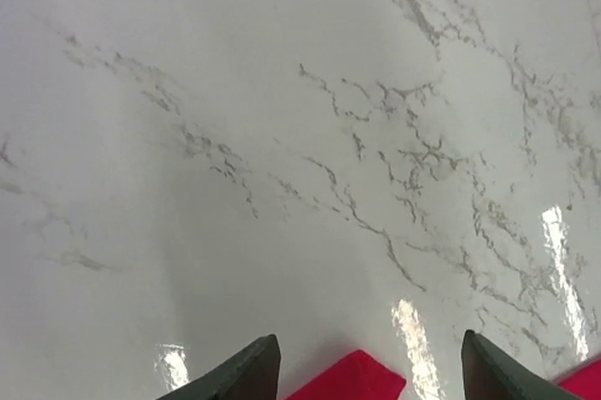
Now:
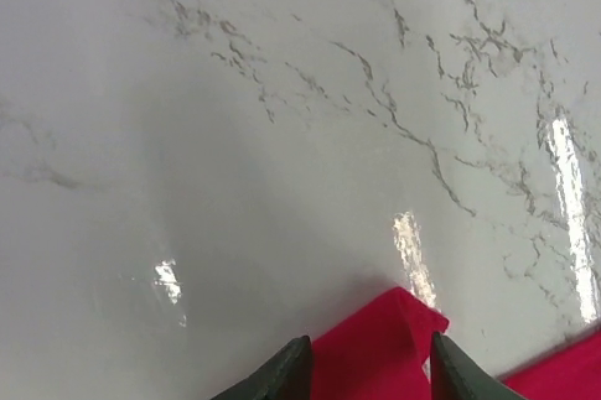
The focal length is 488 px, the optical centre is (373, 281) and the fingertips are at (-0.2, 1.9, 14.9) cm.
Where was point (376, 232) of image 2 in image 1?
[341, 305]
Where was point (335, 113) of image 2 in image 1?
[306, 210]
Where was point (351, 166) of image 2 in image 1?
[320, 251]
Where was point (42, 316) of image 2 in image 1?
[70, 378]
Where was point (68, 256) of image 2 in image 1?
[94, 327]
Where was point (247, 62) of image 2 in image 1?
[238, 173]
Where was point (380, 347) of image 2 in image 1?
out of view
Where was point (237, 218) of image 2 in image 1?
[229, 294]
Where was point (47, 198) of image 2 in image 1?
[78, 278]
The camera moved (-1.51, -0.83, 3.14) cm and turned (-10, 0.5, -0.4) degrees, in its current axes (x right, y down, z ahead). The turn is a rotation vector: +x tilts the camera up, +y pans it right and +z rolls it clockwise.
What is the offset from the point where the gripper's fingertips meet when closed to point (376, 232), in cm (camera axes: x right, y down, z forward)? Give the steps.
In image 1: (341, 305)
Lens distortion: small
Corrected for the turn = (341, 305) rotated by (10, -0.5, 0.4) degrees = (337, 219)
Disparity in x = 337 - 376 = -39 px
Pixels from centre = 337 - 373 = -36 px
Depth = (focal length · move right - pixels from centre · move ahead) / disparity = (488 · (-1.51) - (-36) · 3.14) / (-39) = (-736.88 - (-113.04)) / (-39) = -623.84 / (-39) = 16.0 cm
Right of the camera = (x - centre x) · depth / focal length = (376 - 373) · 16.0 / 488 = 0.1 cm
Down from the camera = (y - centre y) · depth / focal length = (232 - 281) · 16.0 / 488 = -1.6 cm
From the fingertips = (right, down, depth) - fingertips = (0.1, -1.6, 16.0) - (-0.2, 1.9, 14.9) = (0.3, -3.5, 1.1) cm
Between the fingers? no
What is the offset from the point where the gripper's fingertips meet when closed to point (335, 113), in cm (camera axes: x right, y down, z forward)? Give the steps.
In image 1: (306, 210)
Lens distortion: small
Corrected for the turn = (306, 210) rotated by (10, -0.5, 0.4) degrees = (300, 119)
Disparity in x = 300 - 335 = -35 px
Pixels from centre = 300 - 373 = -73 px
Depth = (focal length · move right - pixels from centre · move ahead) / disparity = (488 · (-1.51) - (-73) · 3.14) / (-35) = (-736.88 - (-229.22)) / (-35) = -507.66 / (-35) = 14.5 cm
Right of the camera = (x - centre x) · depth / focal length = (335 - 373) · 14.5 / 488 = -1.1 cm
Down from the camera = (y - centre y) · depth / focal length = (113 - 281) · 14.5 / 488 = -5.0 cm
From the fingertips = (right, down, depth) - fingertips = (-1.1, -5.0, 14.5) - (-0.2, 1.9, 14.9) = (-0.9, -6.9, -0.4) cm
Between the fingers? no
